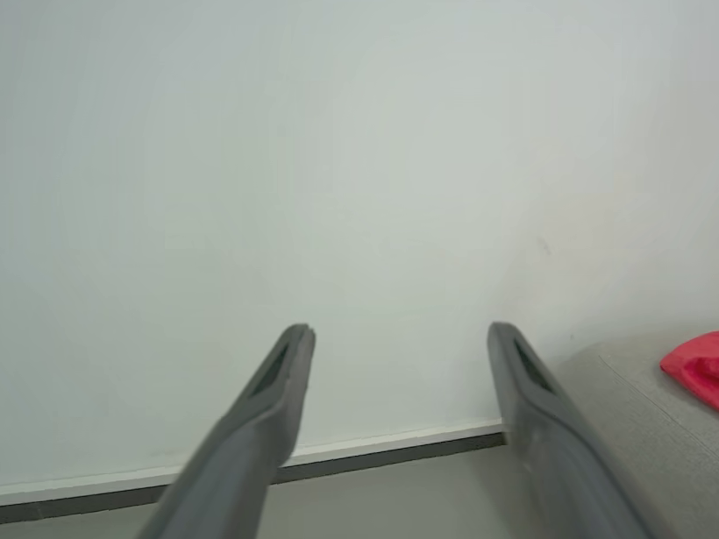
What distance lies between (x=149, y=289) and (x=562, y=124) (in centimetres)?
57.7

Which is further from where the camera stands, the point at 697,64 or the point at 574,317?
the point at 574,317

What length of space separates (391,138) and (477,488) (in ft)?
2.031

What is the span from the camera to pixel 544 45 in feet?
1.738

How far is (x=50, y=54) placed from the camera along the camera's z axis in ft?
1.349

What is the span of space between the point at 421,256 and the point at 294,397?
0.526 meters

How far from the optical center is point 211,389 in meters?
0.599

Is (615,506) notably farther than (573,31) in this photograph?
No

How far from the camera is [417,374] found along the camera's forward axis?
27.40 inches

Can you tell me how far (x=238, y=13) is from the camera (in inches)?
17.23

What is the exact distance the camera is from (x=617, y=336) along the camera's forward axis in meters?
0.800

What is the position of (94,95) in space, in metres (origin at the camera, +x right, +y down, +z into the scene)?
(-0.255, -0.167, 0.433)

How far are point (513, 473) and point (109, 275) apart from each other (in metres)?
0.745

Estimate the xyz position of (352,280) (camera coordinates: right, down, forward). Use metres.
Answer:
(-0.008, 0.016, 0.590)

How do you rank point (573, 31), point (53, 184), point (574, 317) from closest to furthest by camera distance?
point (53, 184)
point (573, 31)
point (574, 317)

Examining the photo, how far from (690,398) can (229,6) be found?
0.674 metres

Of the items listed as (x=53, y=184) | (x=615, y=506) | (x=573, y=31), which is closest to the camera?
(x=615, y=506)

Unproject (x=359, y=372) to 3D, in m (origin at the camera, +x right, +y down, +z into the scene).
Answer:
(0.001, 0.161, 0.659)

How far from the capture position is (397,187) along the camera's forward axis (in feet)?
1.820

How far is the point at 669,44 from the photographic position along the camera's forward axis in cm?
57.3

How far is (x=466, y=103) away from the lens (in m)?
0.534

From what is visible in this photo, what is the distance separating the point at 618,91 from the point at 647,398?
0.421 m

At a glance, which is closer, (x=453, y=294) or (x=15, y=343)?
(x=15, y=343)
